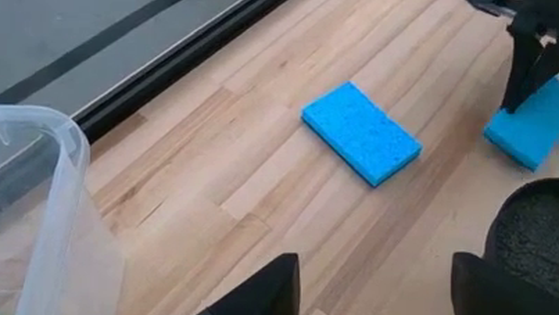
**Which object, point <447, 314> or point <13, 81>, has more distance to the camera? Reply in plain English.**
My answer is point <13, 81>.

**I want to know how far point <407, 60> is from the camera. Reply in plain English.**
I'd say 0.496 metres.

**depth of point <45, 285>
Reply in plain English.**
0.202 metres or so.

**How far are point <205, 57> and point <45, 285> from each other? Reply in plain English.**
Close to 0.334 metres.

